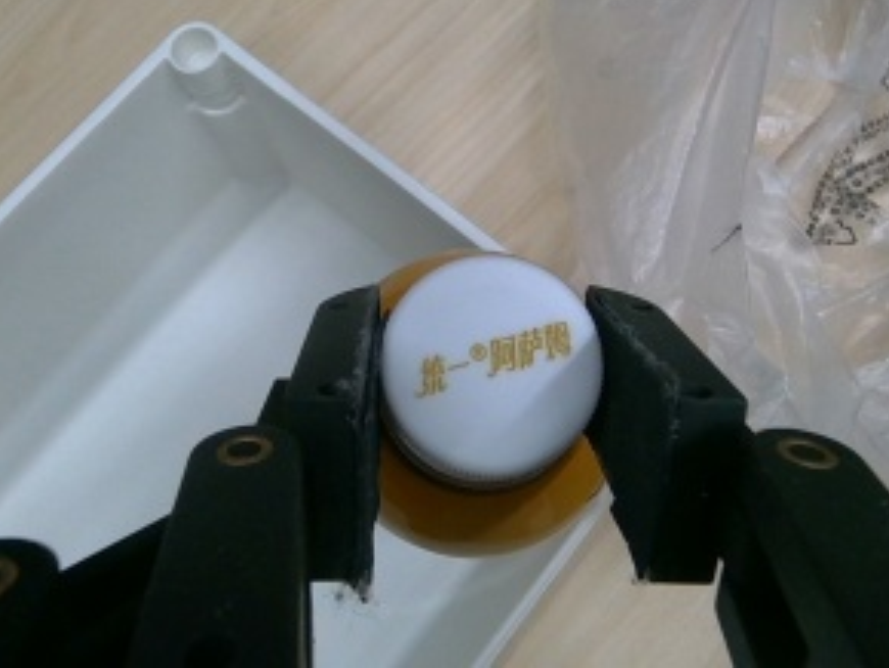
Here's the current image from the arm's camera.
- Please work out how wide the white cap is.
- Best guess: 3.0 cm.
- How far is it from the white tray located at (x=90, y=341) over to the plastic bag located at (x=816, y=81)?
- Best guess: 32.9 cm.
- I want to know how far the white cap is from the camera.
- Its depth is about 9.2 cm.
